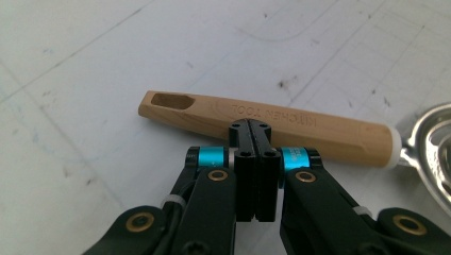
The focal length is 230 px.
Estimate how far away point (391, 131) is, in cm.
10.6
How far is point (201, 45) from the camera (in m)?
0.148
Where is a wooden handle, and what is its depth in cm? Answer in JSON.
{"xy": [351, 140], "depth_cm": 10.4}
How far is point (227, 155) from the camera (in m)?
0.079
